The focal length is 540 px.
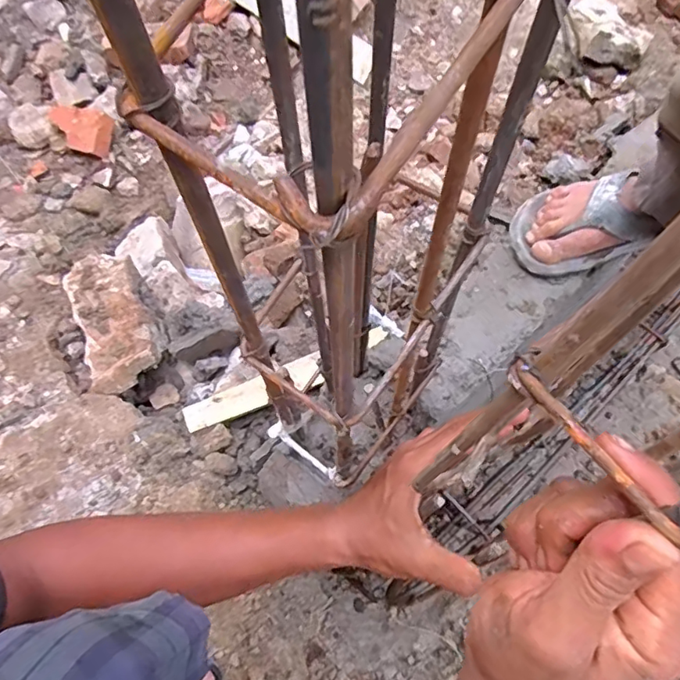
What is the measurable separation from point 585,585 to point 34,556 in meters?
0.342

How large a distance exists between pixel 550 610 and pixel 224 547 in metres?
0.258

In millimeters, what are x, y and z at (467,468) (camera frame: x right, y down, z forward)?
(90, 91, 383)

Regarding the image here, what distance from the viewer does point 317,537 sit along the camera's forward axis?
409 mm

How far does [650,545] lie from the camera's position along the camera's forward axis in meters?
0.187

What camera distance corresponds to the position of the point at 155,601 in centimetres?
32.6

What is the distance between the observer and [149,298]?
83.9cm

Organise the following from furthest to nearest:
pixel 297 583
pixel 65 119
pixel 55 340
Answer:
pixel 65 119 > pixel 55 340 > pixel 297 583

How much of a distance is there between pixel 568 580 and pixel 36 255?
94.2 cm

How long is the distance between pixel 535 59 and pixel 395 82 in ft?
3.113

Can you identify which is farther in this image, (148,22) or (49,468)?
(148,22)

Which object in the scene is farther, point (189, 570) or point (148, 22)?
point (148, 22)

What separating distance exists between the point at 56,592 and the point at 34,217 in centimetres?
76.8

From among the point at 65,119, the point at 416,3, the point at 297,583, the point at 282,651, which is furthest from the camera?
the point at 416,3

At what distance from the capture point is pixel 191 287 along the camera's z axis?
86.9cm

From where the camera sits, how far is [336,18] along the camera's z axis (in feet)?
0.279

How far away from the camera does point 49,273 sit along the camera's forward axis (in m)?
0.895

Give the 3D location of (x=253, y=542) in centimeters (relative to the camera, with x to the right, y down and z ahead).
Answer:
(-6.5, 15.2, 40.4)

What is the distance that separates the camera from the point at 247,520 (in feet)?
1.359

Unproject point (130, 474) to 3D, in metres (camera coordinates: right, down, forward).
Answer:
(-0.272, 0.175, 0.702)

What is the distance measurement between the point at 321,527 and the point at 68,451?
0.459 m

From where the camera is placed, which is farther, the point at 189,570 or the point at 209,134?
the point at 209,134

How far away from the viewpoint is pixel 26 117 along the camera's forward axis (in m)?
0.987
